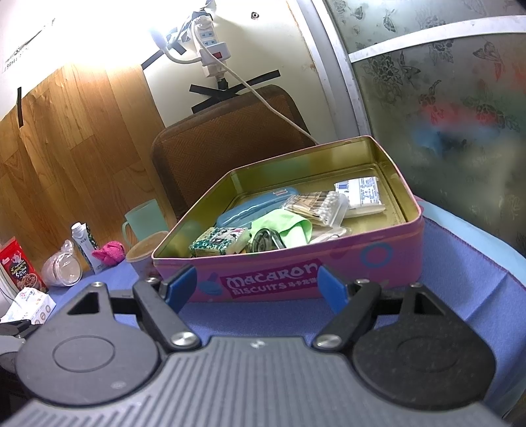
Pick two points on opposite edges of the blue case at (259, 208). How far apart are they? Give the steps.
True span ≈ 13.5 cm
Endpoints: (221, 226), (297, 191)
Span in pixels = √((297 - 221)² + (226 - 191)²) = 84 px
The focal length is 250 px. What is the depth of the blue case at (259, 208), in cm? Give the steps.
Depth = focal length · true span / span in pixels = 250 · 13.5 / 84 = 40.2 cm
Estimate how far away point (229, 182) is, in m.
0.517
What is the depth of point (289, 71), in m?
0.558
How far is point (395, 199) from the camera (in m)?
0.308
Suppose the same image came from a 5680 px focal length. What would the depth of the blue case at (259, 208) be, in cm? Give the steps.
Depth = focal length · true span / span in pixels = 5680 · 13.5 / 84 = 912.9 cm
